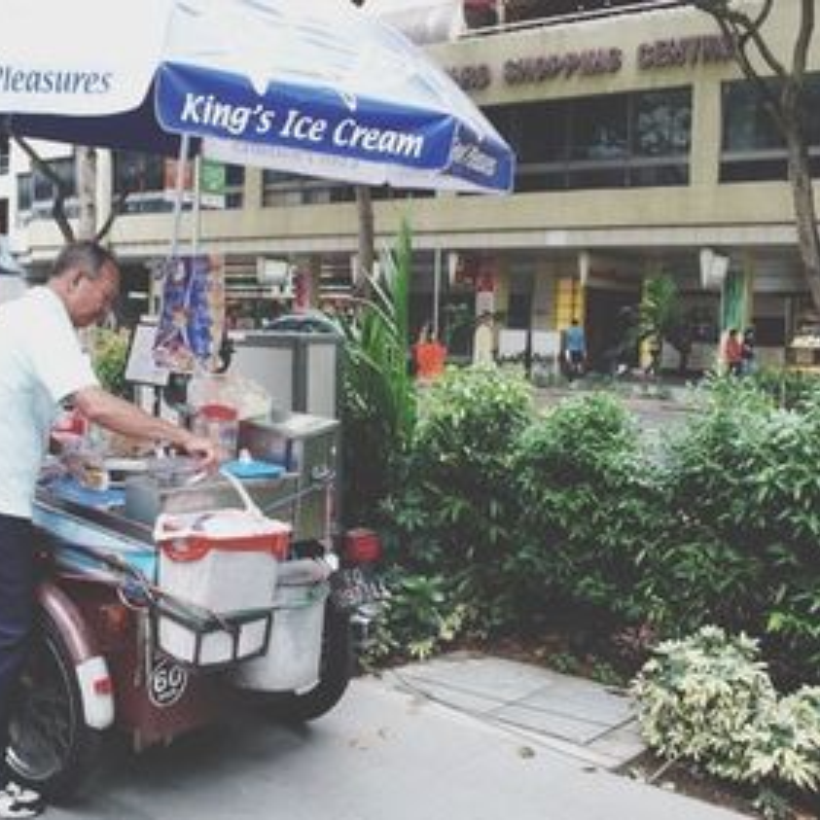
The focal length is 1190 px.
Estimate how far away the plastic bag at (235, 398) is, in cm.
469.1
